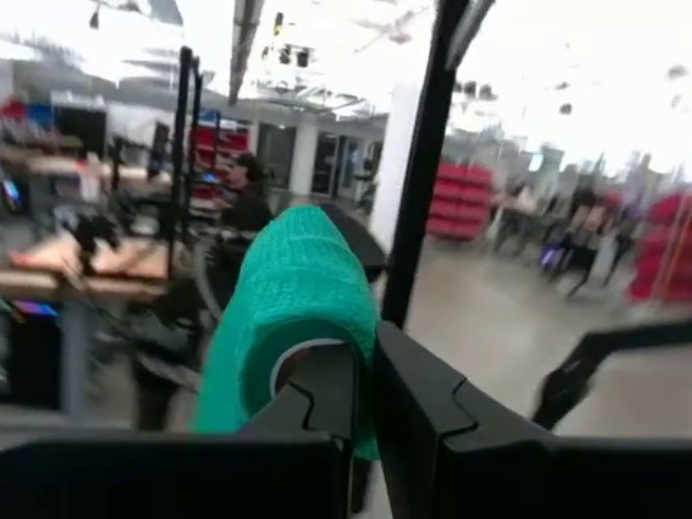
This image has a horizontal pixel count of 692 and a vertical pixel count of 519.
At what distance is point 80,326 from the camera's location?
1.85 meters

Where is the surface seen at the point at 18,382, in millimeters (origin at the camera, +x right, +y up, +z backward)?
(-1447, -544, -1949)

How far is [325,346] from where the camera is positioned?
8.8 centimetres

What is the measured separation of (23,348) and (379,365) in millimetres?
2311

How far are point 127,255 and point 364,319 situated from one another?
89.42 inches

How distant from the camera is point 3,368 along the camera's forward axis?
1932 millimetres

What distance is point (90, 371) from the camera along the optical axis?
195.2 centimetres

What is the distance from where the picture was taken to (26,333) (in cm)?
187.8

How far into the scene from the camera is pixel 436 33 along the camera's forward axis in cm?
60.2

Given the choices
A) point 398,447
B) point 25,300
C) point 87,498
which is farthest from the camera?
point 25,300

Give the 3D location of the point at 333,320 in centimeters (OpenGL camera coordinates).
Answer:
(-0.2, -1.2, -9.0)

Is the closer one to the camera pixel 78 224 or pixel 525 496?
pixel 525 496

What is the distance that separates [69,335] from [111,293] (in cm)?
27.7

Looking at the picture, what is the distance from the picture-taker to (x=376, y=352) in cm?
9.0

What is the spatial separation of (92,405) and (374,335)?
247.6 cm

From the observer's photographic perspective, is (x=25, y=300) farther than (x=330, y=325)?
Yes

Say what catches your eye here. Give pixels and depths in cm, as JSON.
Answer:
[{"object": "bandage", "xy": [293, 310], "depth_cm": 8.9}]

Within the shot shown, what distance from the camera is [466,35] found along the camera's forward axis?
22.70 inches
